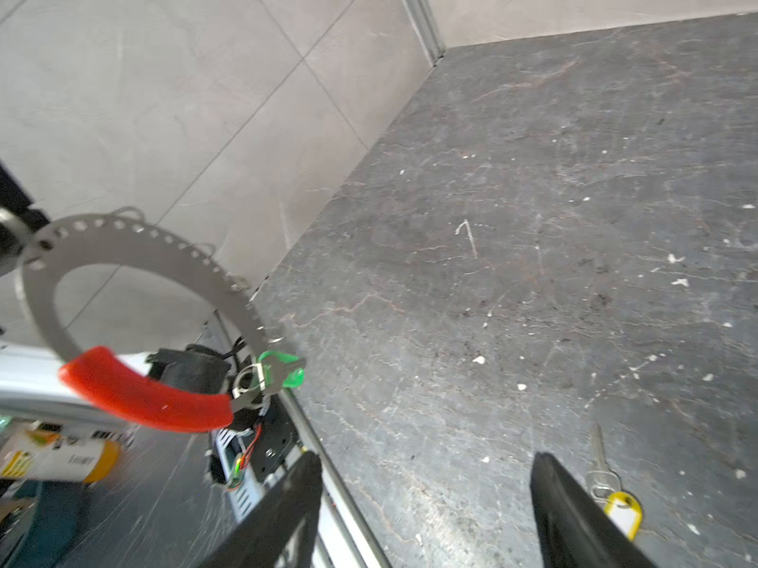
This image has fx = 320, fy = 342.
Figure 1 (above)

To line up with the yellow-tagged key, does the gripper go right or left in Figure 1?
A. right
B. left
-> A. right
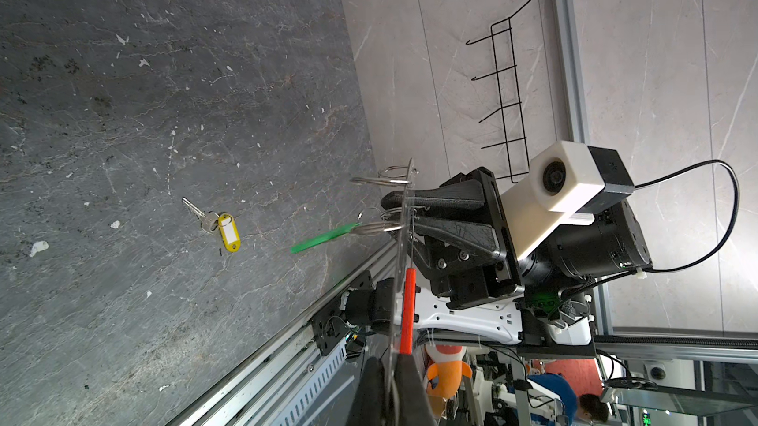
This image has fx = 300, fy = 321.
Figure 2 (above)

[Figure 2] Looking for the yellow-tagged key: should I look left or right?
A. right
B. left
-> B. left
